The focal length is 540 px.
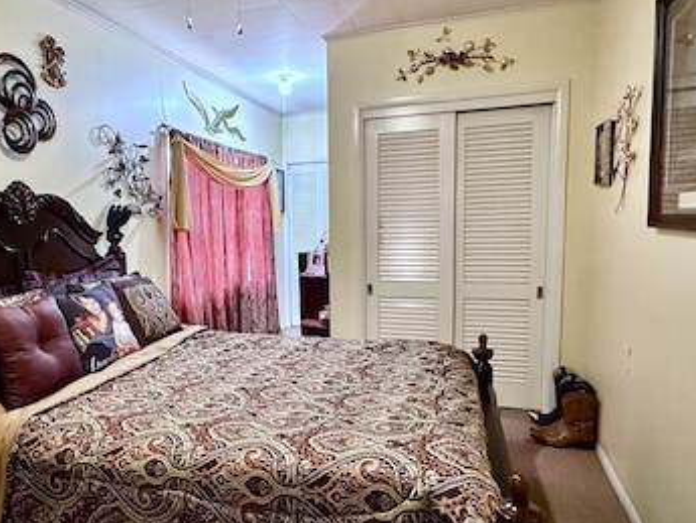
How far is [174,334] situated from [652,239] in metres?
2.25

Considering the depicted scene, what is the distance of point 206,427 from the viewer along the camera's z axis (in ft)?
5.18

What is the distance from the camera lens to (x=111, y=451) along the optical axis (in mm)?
1472

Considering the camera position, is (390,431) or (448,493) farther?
(390,431)

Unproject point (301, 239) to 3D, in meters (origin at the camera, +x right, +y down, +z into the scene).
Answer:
(-0.62, -0.27, 6.72)

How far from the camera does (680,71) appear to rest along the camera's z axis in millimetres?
2081

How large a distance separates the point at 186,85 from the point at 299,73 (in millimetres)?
1007

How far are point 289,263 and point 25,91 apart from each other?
432 cm

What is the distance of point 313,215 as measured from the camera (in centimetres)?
666

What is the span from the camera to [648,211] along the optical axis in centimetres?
235

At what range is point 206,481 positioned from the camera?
1.38 m

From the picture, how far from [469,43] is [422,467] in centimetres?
303

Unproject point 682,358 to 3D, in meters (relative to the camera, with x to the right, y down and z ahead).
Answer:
(1.11, 0.33, 2.00)

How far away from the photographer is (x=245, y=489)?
1.36 metres

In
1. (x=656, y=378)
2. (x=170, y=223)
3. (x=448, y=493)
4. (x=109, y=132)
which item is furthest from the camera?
(x=170, y=223)

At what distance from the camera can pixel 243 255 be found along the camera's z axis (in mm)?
5078

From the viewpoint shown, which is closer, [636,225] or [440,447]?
[440,447]

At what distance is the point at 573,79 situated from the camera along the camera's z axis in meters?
3.56

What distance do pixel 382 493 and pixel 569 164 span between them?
2857mm

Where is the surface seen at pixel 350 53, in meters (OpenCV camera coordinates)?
(-0.02, -1.44, 3.84)

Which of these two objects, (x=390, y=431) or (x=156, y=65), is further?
(x=156, y=65)

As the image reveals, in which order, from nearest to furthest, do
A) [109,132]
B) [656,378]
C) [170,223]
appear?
[656,378] < [109,132] < [170,223]

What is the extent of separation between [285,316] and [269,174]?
1.90 metres
